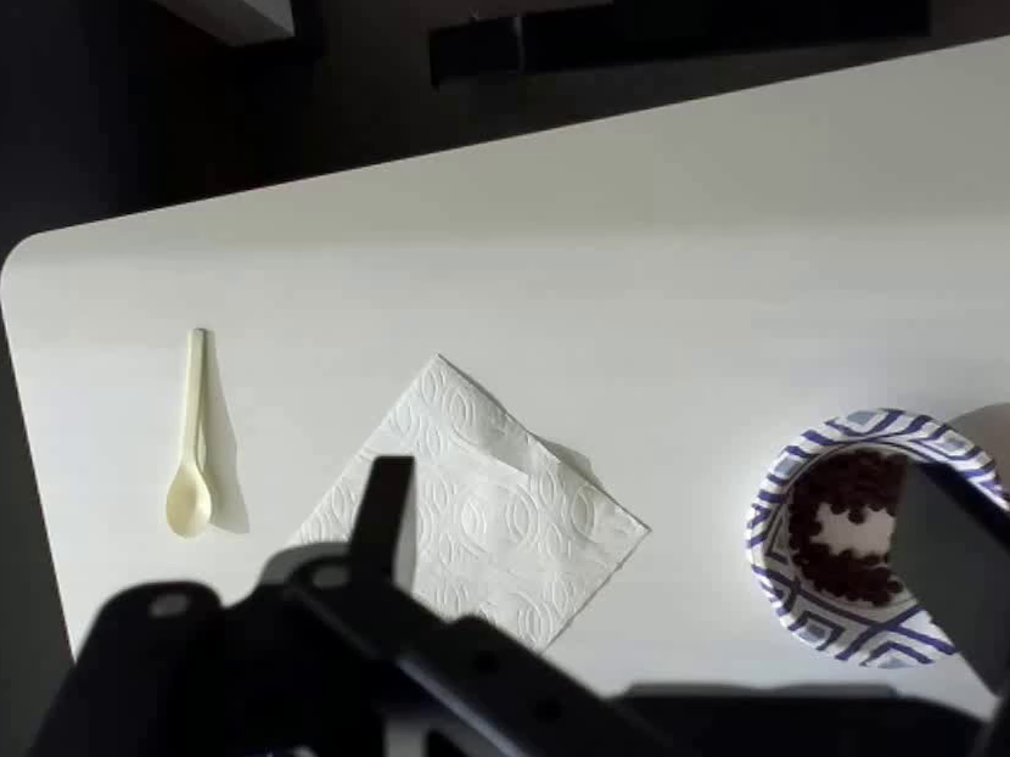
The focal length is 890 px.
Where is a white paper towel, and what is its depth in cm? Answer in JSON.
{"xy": [503, 520], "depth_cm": 58.9}
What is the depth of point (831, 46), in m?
1.13
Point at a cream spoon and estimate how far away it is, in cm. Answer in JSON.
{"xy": [192, 446], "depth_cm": 63.2}
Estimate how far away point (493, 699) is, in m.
0.09
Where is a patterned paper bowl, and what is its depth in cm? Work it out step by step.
Position in the image: (776, 567)
Edges: (826, 654), (914, 414)
Span in pixels = sqrt((914 - 826)**2 + (654 - 414)**2) = 256 px
Actual span ~ 14.8 cm
Distance = focal length * actual span / span in pixels = 890 * 14.8 / 256 = 51.5 cm
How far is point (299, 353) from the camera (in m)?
0.61
